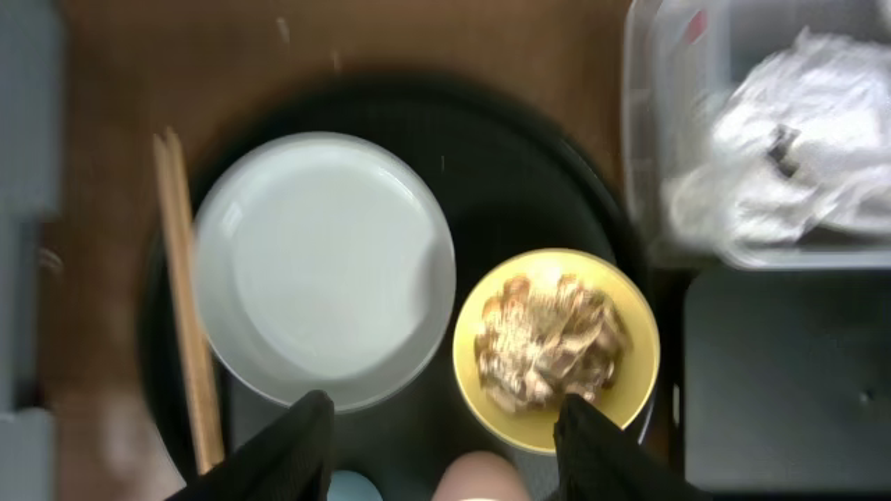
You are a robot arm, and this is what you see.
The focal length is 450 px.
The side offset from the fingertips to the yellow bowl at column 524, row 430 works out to 5.1 centimetres to the right.
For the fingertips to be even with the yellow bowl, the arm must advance 13.8 centimetres.
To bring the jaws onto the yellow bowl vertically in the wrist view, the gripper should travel 14.9 centimetres down.
